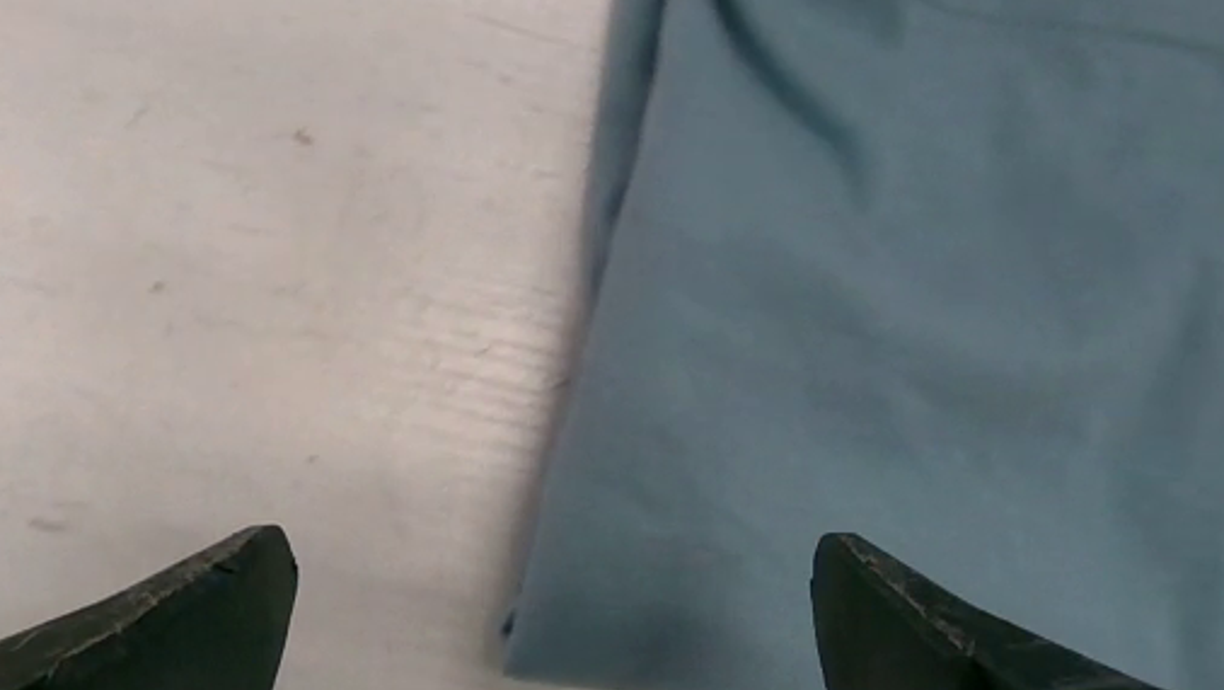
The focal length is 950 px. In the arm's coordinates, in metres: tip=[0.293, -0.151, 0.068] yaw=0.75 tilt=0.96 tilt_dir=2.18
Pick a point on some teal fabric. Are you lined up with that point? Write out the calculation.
Teal fabric: pixel (983, 265)
Spot straight below the gripper: (506, 539)
Gap right in the image ~ 0.105 m
Gap up in the image ~ 0.061 m
Image right, in the arm's axes = (cos(yaw), sin(yaw)) = (cos(0.75), sin(0.75)) = (0.732, 0.682)
Image up, in the arm's axes = (-sin(yaw), cos(yaw)) = (-0.682, 0.732)
Move = gap right * image right + gap up * image up = 0.105 * (0.732, 0.682) + 0.061 * (-0.682, 0.732) = (0.035, 0.116) m
New position = tip + move = (0.293, -0.151) + (0.035, 0.116) = (0.328, -0.035) m
Length of the move = sqrt(0.035**2 + 0.116**2) = 0.121 m
Lined up (within 0.02 m)? 0.121 >= 0.02, so no
